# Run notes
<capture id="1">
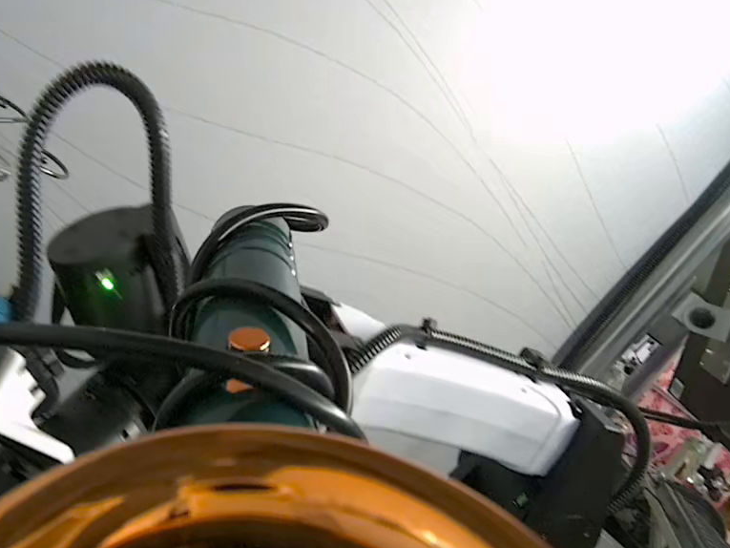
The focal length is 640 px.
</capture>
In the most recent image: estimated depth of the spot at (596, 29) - 73.9 centimeters
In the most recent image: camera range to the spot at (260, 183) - 69.7 centimeters
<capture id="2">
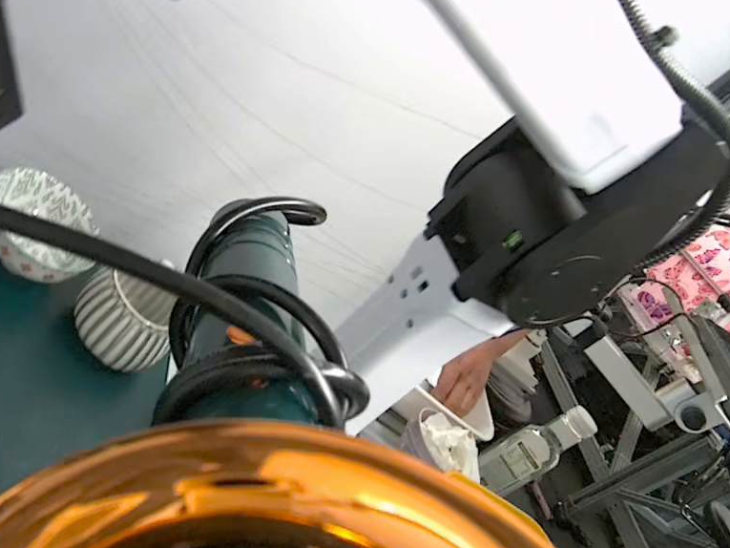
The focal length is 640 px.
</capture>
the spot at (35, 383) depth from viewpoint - 50.9 centimeters
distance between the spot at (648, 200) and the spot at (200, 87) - 44.0 centimeters
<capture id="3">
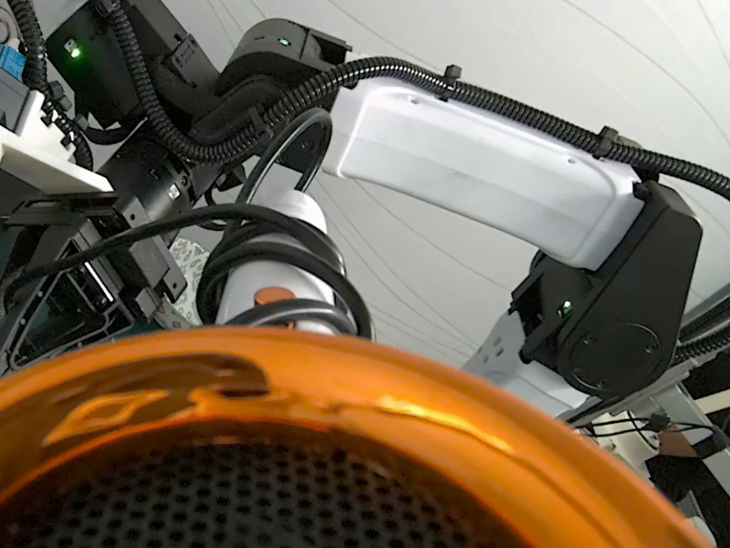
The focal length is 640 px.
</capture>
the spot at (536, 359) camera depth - 43.2 centimeters
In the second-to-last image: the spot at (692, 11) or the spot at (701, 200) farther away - the spot at (692, 11)
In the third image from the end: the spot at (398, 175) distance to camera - 73.6 centimeters
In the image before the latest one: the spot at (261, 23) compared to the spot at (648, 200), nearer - the spot at (648, 200)
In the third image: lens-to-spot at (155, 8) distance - 33.2 centimeters
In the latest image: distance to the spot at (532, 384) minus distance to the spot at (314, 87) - 11.0 centimeters
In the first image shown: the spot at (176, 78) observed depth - 63.7 centimeters
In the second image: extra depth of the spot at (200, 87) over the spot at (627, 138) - 30.4 centimeters
